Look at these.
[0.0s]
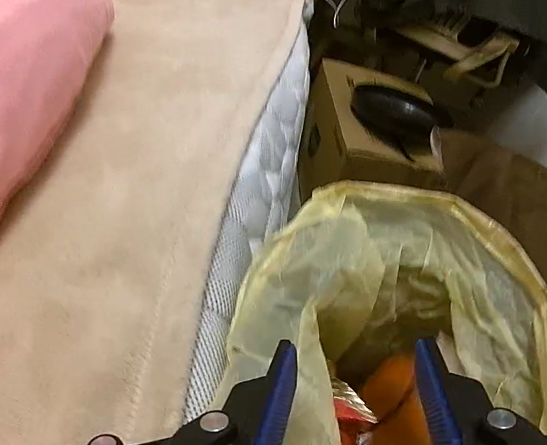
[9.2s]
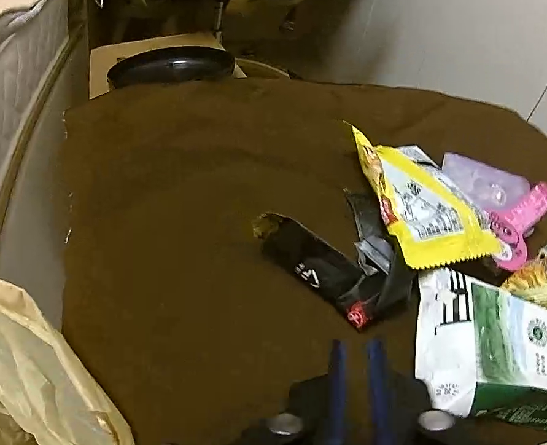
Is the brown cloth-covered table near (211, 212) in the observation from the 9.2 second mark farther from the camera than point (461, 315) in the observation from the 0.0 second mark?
No
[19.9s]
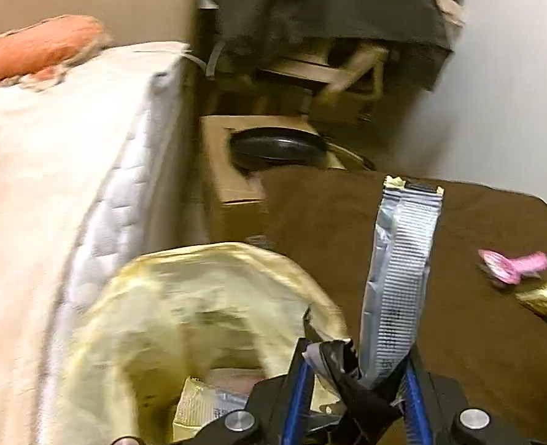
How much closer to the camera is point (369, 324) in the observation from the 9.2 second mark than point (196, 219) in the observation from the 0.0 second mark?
6.9 centimetres
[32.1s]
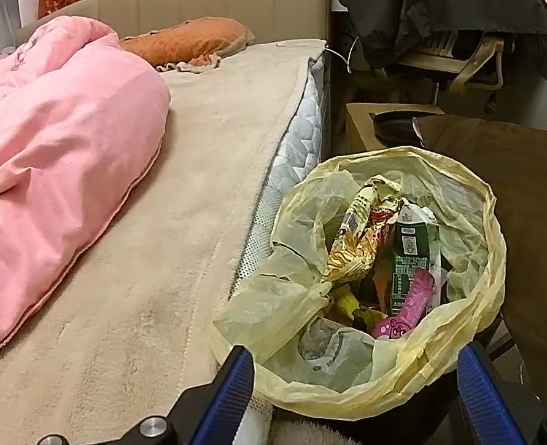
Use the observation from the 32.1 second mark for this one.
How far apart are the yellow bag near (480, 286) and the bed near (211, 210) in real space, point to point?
24.8 centimetres
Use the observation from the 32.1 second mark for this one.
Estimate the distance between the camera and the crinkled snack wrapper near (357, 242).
31.3 centimetres
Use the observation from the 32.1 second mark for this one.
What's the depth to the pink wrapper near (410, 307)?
30.5 centimetres
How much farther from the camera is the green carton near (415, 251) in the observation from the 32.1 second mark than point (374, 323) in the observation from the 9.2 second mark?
15.7 centimetres
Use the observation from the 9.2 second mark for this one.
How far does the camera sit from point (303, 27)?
152.5 centimetres
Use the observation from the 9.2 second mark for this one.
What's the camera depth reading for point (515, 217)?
21.9 centimetres
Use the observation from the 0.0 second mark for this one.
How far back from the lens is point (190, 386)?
16.5 centimetres
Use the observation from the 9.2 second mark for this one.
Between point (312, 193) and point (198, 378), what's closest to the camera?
Point (198, 378)
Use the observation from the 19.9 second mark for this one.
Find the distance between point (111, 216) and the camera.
40.0 centimetres
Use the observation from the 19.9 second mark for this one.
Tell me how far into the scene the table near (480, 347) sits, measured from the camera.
27.9 centimetres
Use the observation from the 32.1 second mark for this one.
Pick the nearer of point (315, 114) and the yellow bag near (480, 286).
The yellow bag near (480, 286)
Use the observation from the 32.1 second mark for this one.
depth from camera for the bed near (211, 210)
36.2 centimetres
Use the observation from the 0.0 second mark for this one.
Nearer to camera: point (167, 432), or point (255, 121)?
Point (167, 432)
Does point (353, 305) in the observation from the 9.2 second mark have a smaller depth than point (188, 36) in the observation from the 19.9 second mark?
Yes
